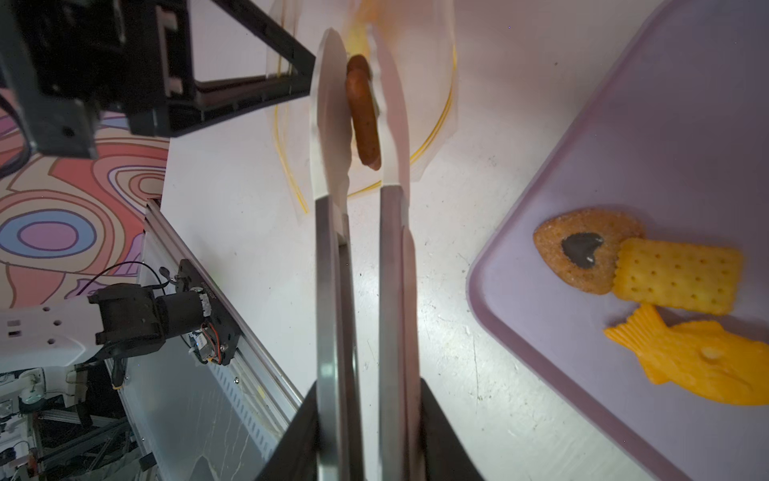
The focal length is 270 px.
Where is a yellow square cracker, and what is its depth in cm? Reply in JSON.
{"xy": [677, 274], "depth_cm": 14.8}
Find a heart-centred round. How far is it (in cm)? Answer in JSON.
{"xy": [582, 249], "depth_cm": 17.3}
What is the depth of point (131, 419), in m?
0.693
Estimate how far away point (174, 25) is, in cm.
11.1
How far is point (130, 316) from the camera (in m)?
0.358
